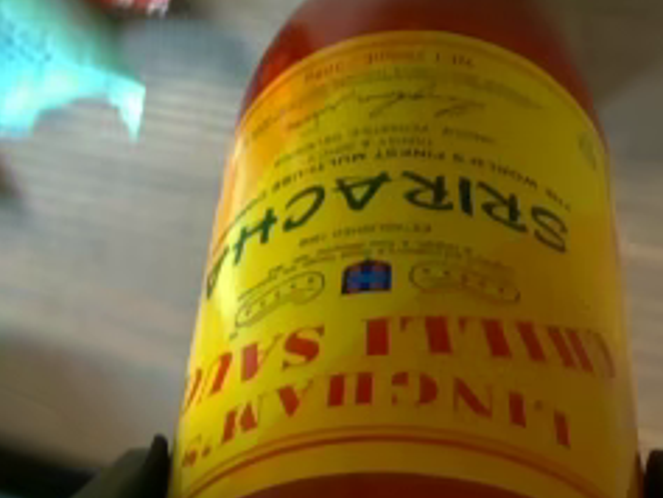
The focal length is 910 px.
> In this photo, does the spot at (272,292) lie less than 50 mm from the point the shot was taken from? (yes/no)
No
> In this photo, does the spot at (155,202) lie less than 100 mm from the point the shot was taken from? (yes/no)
No
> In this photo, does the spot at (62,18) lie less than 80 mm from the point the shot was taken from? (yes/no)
No
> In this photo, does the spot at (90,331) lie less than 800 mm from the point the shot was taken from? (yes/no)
Yes
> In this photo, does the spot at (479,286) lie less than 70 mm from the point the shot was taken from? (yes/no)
No
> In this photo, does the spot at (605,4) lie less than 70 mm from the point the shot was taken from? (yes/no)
No
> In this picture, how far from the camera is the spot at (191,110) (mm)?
226 mm
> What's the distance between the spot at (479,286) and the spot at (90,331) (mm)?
258 mm
